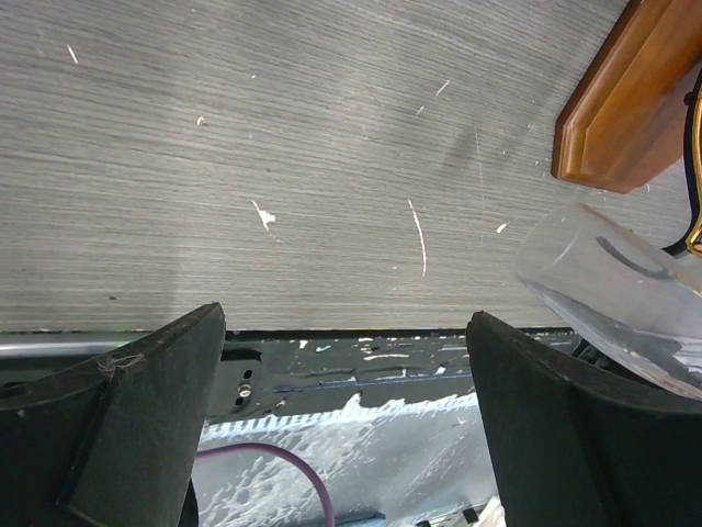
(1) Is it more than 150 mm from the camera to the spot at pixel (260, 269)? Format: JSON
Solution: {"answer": true}
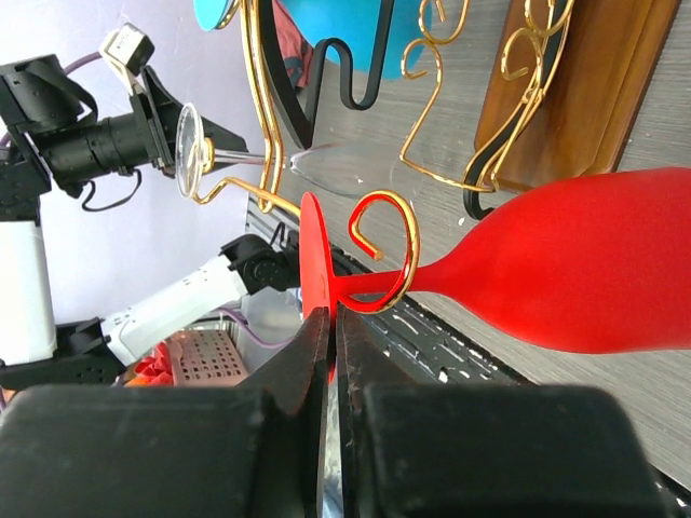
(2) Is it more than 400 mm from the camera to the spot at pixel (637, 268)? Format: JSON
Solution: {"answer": false}
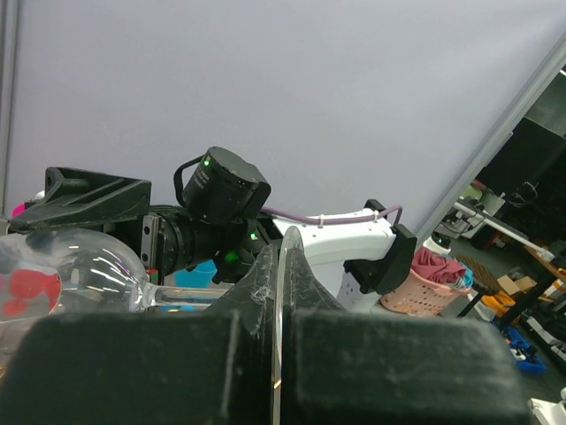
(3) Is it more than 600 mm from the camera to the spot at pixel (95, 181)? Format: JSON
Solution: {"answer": false}
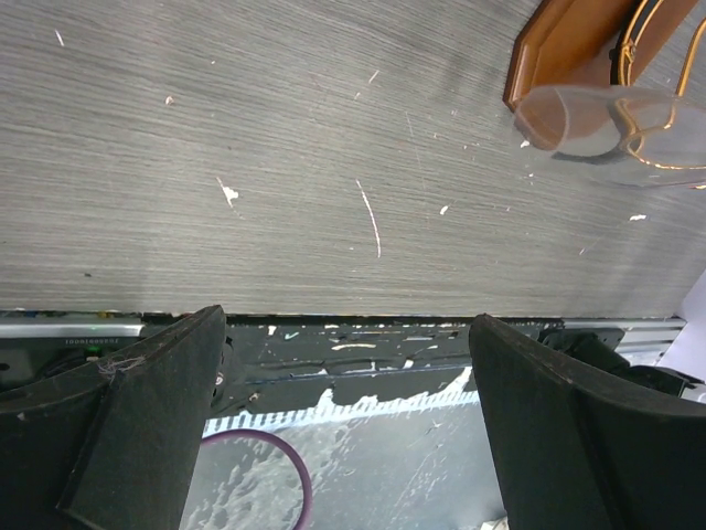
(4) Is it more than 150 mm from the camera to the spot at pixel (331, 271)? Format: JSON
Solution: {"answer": true}
